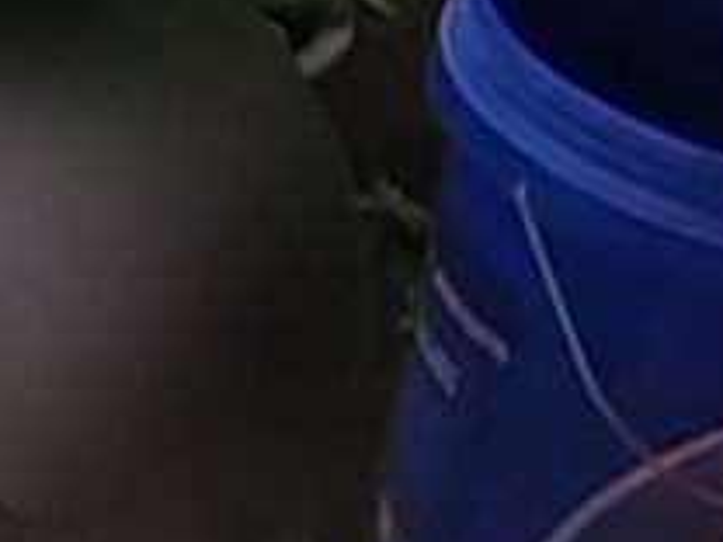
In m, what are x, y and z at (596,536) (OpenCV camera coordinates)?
(0.107, 0.122, 0.972)

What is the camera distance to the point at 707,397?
92.6 cm

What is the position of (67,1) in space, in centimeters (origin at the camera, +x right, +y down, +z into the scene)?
(-15.3, -14.0, 113.3)

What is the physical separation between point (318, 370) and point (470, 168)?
215mm

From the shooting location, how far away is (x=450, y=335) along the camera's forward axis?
3.460 feet

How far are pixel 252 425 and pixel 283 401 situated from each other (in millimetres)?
27

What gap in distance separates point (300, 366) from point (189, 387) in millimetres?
70

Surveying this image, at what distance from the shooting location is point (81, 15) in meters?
1.13

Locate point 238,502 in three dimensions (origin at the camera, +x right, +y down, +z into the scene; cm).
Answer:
(-7.2, 13.4, 124.3)

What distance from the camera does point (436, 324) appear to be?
1074mm

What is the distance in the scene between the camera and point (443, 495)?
1.05 m

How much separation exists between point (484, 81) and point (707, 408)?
0.619ft

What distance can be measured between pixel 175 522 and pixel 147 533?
23mm

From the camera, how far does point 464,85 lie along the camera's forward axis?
1.01m

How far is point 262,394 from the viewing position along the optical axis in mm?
1205

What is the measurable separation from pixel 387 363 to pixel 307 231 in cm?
9.1

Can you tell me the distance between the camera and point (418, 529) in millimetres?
1090

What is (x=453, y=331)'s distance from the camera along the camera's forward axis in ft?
3.44
